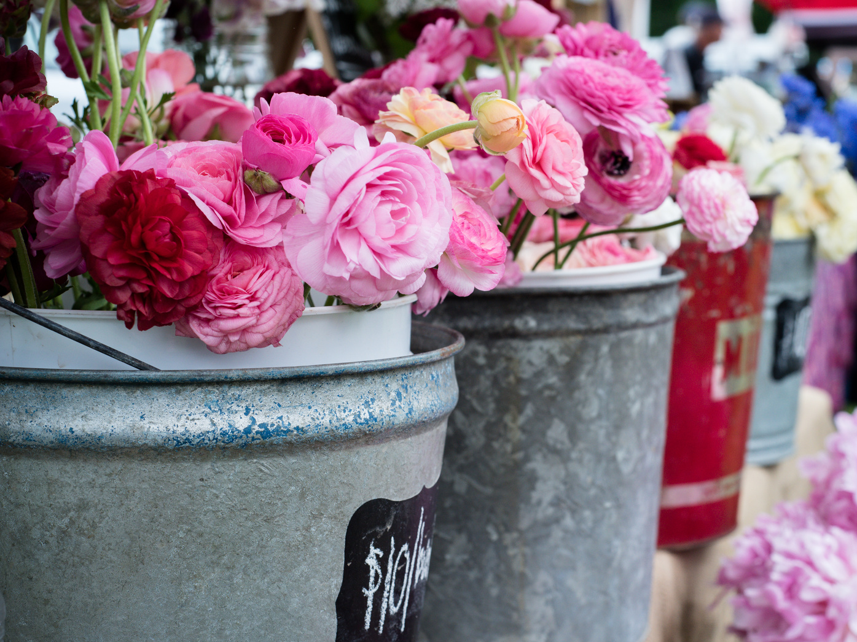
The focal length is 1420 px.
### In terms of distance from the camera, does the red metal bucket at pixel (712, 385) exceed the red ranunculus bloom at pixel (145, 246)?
yes

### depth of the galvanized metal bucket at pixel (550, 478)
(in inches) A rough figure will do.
~39 in

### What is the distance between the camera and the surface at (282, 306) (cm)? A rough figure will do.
~72 cm

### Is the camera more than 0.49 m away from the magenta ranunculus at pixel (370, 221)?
yes

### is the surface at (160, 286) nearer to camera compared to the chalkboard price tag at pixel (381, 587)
yes

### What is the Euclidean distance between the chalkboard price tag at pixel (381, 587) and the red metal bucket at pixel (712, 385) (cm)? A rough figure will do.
~54 cm

